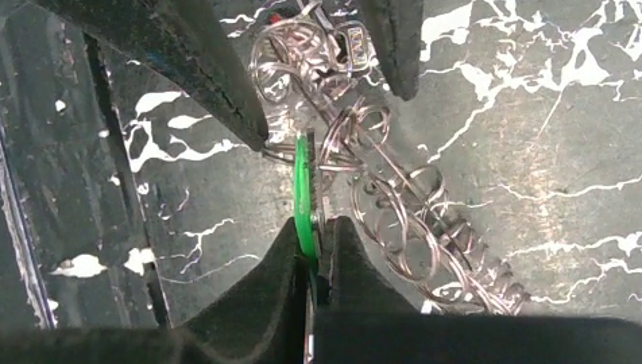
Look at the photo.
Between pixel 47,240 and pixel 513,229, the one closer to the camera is pixel 513,229.
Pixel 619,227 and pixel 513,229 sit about 5.2 centimeters from each other.
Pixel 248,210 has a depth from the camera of 31.3 centimeters.
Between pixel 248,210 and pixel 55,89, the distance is 12.8 centimeters.
